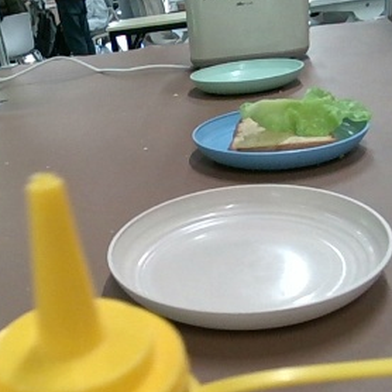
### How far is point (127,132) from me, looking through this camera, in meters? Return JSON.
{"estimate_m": 0.80}

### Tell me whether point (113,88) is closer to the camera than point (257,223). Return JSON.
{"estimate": false}

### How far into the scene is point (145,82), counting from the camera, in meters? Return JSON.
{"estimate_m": 1.14}

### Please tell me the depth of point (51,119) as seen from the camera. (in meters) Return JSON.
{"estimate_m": 0.94}

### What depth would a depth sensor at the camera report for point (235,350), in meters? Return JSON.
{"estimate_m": 0.31}

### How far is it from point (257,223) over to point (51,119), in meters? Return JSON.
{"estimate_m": 0.59}

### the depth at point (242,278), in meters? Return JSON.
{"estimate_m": 0.38}

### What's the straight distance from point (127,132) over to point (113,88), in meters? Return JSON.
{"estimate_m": 0.37}

